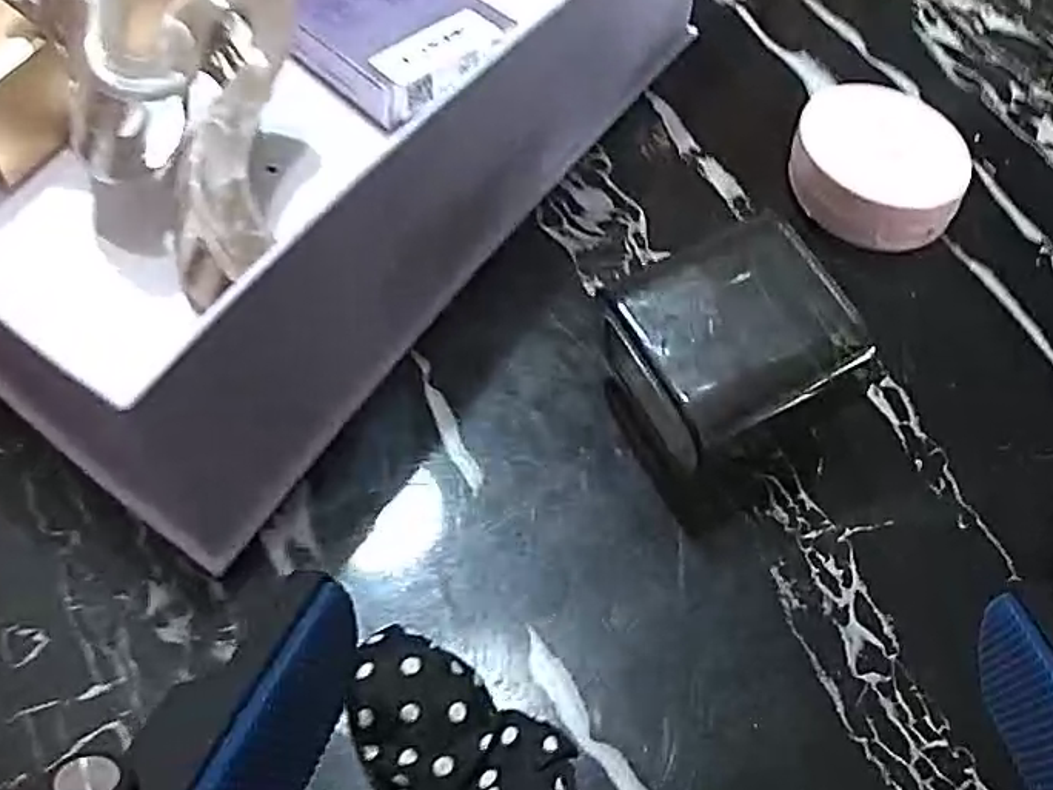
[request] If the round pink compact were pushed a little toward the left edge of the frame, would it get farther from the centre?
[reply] no
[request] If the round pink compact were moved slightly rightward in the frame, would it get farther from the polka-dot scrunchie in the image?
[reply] yes
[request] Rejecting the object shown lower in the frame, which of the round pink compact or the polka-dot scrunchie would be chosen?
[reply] the round pink compact
